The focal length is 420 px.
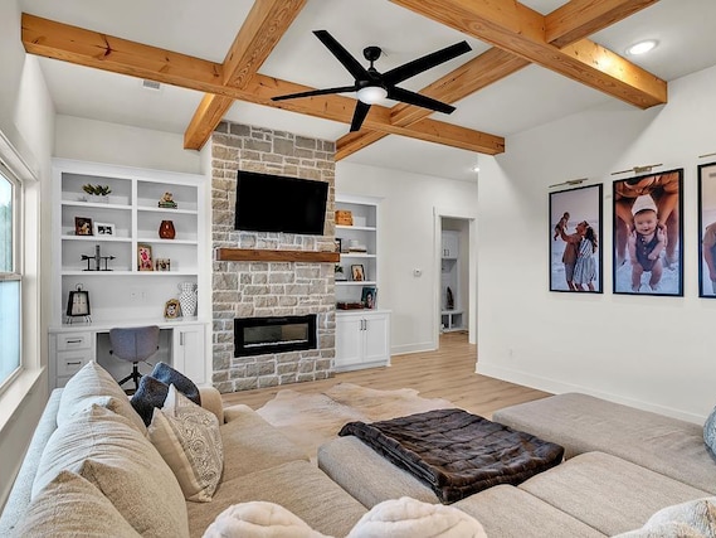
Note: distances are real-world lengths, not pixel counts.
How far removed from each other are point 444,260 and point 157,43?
7193mm

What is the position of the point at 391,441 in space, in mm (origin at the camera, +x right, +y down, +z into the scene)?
(158, 814, 2005)

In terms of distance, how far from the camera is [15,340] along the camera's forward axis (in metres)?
2.87

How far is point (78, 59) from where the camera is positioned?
275 centimetres

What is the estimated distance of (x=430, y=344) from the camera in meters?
6.85

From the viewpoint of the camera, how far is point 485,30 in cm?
246

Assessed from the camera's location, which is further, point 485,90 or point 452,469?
point 485,90

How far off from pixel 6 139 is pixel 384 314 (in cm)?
447

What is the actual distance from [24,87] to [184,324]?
2.49 m

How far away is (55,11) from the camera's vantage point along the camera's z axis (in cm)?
253

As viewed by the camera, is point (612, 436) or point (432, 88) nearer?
point (612, 436)

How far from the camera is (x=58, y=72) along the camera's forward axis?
3.29 metres

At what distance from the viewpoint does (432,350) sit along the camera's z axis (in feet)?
22.2

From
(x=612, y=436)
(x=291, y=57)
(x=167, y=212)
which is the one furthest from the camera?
(x=167, y=212)

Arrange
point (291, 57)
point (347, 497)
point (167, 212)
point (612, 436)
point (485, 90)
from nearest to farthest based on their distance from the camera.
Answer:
point (347, 497), point (612, 436), point (291, 57), point (485, 90), point (167, 212)

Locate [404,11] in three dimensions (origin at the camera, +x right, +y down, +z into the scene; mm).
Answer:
(280, -1562, 2590)

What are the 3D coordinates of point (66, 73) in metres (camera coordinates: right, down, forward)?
(-2.36, -1.57, 3.32)

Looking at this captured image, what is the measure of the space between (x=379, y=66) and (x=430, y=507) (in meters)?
3.24

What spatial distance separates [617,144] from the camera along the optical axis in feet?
13.2

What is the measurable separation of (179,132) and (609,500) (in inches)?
198

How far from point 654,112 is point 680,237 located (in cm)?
111

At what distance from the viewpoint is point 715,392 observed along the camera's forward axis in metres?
3.40

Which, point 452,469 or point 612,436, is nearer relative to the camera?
point 452,469
